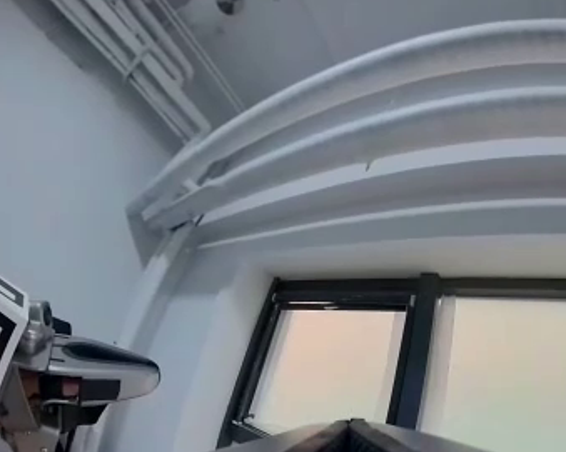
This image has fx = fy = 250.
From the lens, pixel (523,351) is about 538 mm away.
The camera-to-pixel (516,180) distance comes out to 646 mm.
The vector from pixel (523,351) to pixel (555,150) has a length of 704 mm.
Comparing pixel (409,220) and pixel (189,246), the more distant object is pixel (189,246).
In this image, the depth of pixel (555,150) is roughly 522 mm.
